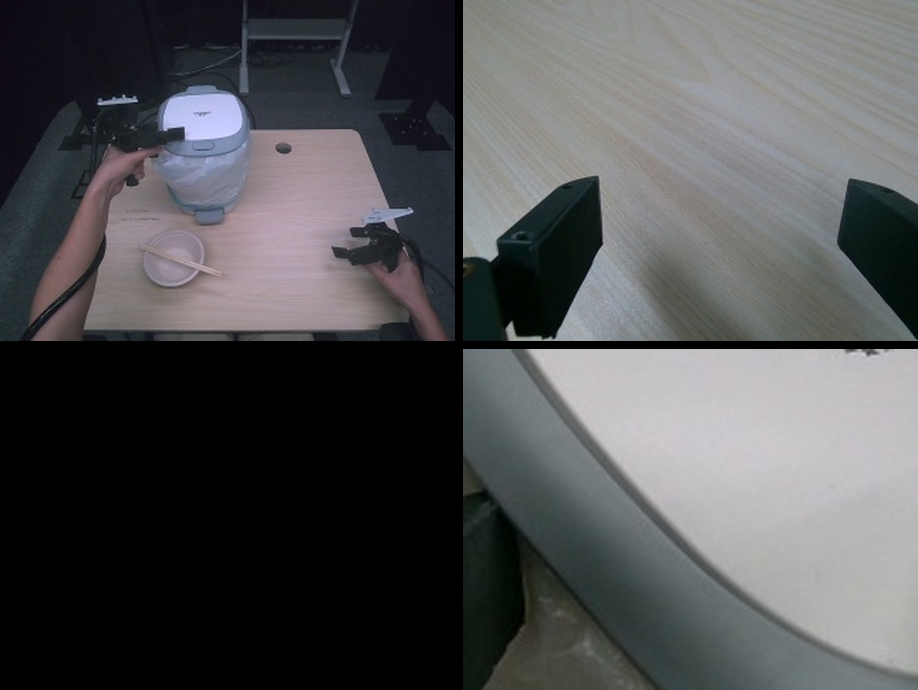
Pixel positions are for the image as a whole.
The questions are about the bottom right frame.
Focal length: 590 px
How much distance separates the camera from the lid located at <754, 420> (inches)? 4.4
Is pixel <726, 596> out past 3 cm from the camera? Yes
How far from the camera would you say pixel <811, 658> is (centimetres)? 8.0
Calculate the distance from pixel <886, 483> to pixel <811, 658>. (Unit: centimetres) 4.5
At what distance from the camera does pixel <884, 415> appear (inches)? 5.3
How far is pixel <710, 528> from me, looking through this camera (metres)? 0.087
